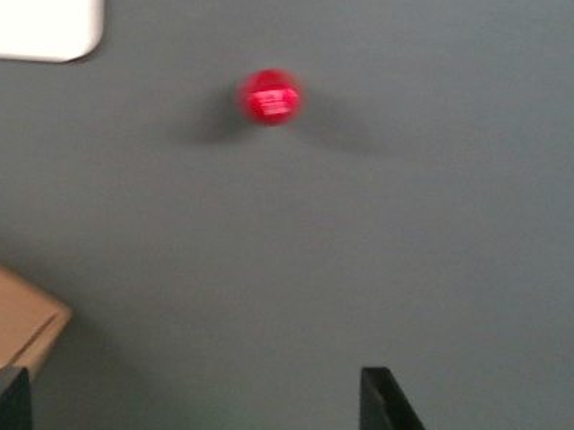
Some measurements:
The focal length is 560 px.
[request] Is the spot at pixel [215, 192] out past 44 centimetres from the camera?
[reply] Yes.
[request] Are the camera and the spot at pixel [266, 363] more than 100 centimetres apart?
[reply] No.
[request] is the camera less than 110 centimetres away from the spot at pixel [314, 86]
[reply] Yes.
[request] Say how far the spot at pixel [93, 320] is from the spot at pixel [551, 96]. Give it in centimeters. Answer in a sentence.
[reply] The distance from the spot at pixel [93, 320] to the spot at pixel [551, 96] is 58 centimetres.
[request] I need the actual distance from the spot at pixel [215, 192] to the spot at pixel [212, 314], not the on-screen one. Give it in centimeters. Answer in a sentence.
[reply] Measured point to point, the spot at pixel [215, 192] and the spot at pixel [212, 314] are 15 centimetres apart.
[request] the depth at the spot at pixel [93, 320]? Give it in centimeters. Answer in a sentence.
[reply] The distance between the lens and the spot at pixel [93, 320] is 67 centimetres.
